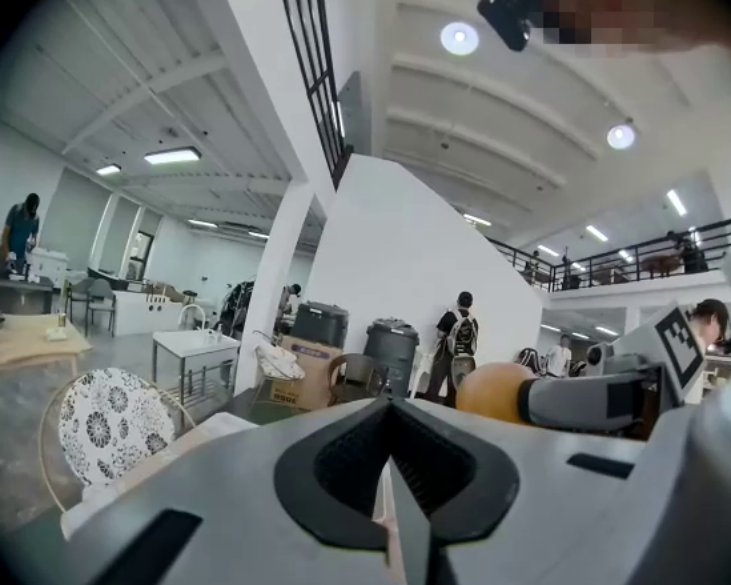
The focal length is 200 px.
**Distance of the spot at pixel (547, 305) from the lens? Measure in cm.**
It's roughly 410cm from the lens.

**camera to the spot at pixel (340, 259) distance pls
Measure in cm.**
278cm.

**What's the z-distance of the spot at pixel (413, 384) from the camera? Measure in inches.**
It's 88in away.

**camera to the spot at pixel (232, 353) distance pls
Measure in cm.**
The depth is 170cm.

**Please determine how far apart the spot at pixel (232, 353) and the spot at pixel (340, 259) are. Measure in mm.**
The distance is about 1752mm.

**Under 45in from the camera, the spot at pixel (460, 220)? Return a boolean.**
false

